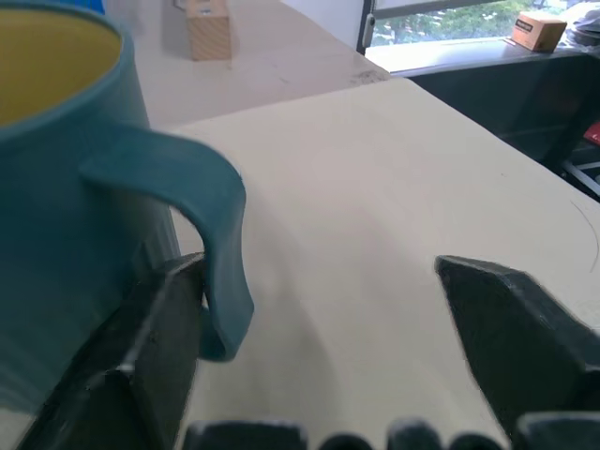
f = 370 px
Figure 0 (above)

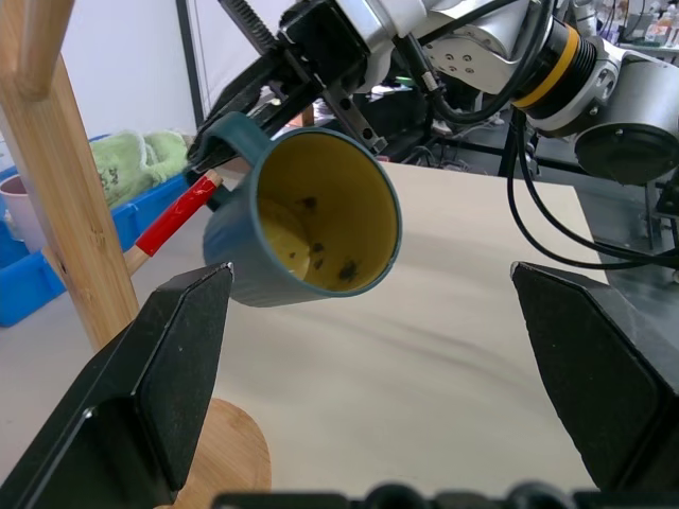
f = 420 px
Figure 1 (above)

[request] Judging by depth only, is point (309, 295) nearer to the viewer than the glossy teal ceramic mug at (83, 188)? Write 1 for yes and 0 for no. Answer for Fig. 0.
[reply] 0
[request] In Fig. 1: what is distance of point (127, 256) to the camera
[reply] It's 185mm away.
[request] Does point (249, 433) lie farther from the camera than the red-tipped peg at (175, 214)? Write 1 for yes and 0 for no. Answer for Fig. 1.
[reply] 1
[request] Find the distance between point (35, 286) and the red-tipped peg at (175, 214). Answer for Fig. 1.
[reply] About 318mm, straight-line.
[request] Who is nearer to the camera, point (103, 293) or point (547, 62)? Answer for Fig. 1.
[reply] That would be point (103, 293).
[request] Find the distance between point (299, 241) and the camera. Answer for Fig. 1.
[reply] 253mm from the camera.
